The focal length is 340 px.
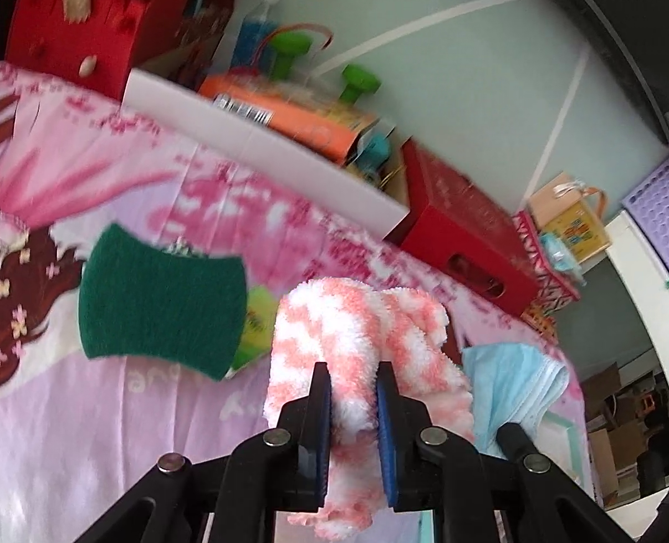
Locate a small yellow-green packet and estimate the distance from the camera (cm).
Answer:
[258, 324], 24.2 cm

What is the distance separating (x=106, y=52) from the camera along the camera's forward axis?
291 millimetres

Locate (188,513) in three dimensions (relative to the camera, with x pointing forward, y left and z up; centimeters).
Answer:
(5.7, 3.4, -5.4)

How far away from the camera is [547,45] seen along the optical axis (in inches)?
18.73

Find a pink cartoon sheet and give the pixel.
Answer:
(72, 447)

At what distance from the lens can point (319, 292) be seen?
12.7cm

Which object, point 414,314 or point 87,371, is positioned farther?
point 87,371

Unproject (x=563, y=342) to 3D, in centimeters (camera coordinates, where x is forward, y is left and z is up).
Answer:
(118.7, -96.8, -29.2)

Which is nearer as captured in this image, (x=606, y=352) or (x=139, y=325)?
(x=139, y=325)

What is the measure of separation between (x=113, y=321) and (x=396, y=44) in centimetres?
64.5

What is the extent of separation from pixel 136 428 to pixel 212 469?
140 mm

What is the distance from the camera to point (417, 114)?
64.0 centimetres

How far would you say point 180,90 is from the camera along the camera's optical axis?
1.100 ft

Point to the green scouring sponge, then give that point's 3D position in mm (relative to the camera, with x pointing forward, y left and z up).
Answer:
[162, 303], at (168, 93, -17)

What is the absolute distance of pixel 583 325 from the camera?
1109mm

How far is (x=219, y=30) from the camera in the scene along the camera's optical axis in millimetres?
503

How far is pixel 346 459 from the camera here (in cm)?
9.3

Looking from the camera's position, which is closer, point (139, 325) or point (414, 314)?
point (414, 314)

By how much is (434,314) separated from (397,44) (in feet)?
2.000

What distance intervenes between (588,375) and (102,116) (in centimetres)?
209.8
